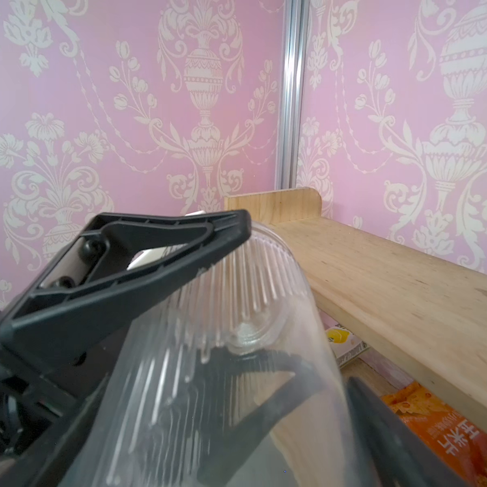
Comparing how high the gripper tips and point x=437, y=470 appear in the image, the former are higher.
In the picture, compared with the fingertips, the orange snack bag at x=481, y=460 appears lower.
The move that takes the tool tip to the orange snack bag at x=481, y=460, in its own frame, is 11 inches right, 10 inches down and 4 inches forward.
